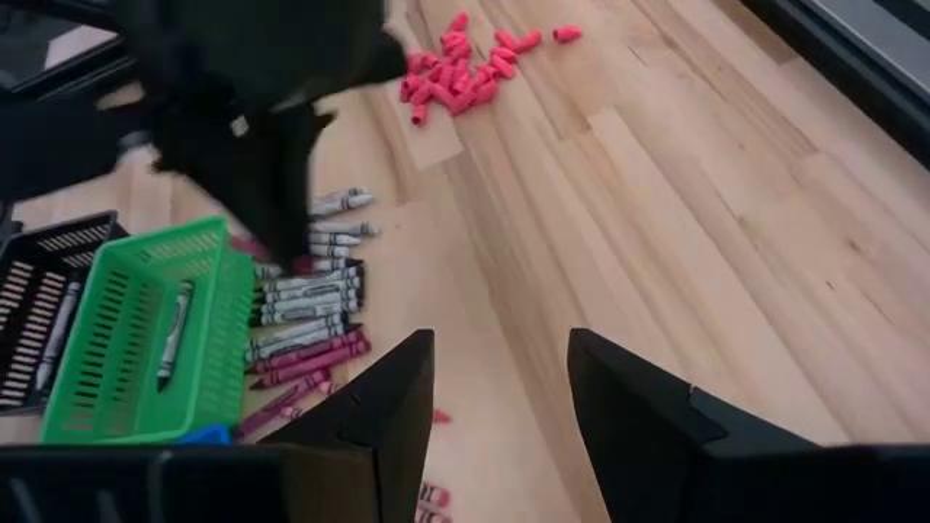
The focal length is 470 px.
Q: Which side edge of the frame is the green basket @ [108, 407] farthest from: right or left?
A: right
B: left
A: A
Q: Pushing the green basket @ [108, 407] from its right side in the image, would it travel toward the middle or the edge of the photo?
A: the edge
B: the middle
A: A
